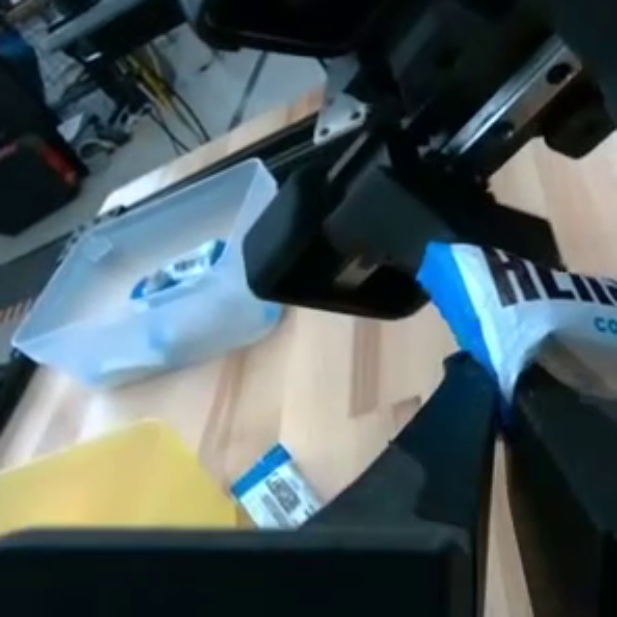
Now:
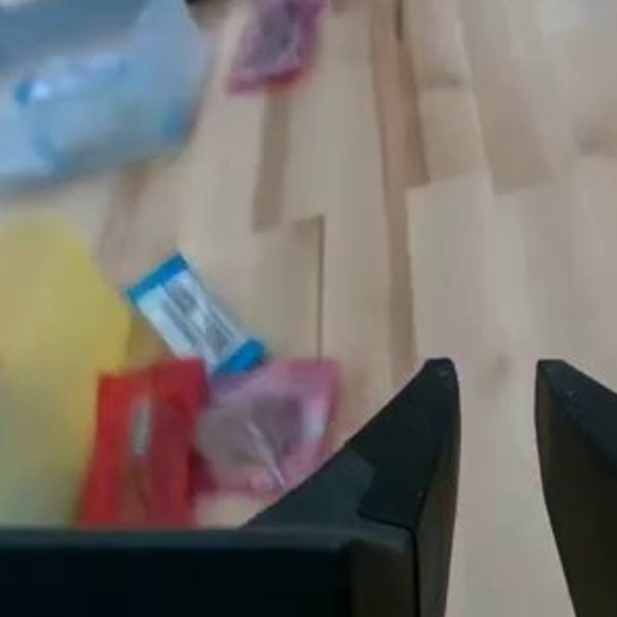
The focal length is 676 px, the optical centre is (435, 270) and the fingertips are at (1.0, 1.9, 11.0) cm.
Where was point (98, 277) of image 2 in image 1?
[204, 471]
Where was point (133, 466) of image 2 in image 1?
out of view
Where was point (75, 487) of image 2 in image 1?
out of view
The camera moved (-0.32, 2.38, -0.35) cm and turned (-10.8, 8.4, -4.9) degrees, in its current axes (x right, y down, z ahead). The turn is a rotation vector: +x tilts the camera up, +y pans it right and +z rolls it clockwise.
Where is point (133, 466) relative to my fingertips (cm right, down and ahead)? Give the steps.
In image 1: out of view, so can't triangulate
Estimated depth ≈ 27.6 cm
Right of the camera = (x - centre x) * depth / focal length = (133 - 435) * 27.6 / 676 = -12.3 cm
Down from the camera = (y - centre y) * depth / focal length = (466 - 270) * 27.6 / 676 = 8.0 cm
From the fingertips = (right, down, depth) - fingertips = (-12.3, 8.0, 27.6) - (1.0, 1.9, 11.0) = (-13.3, 6.1, 16.6) cm
Between the fingers? no
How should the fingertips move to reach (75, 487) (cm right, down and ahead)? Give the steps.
In image 1: out of view, so can't triangulate
Estimated depth ≈ 27.7 cm
Right of the camera ≈ -14.9 cm
Down from the camera ≈ 9.0 cm
From the fingertips = (right, down, depth) - fingertips = (-14.9, 9.0, 27.7) - (1.0, 1.9, 11.0) = (-15.9, 7.1, 16.7) cm
Between the fingers? no
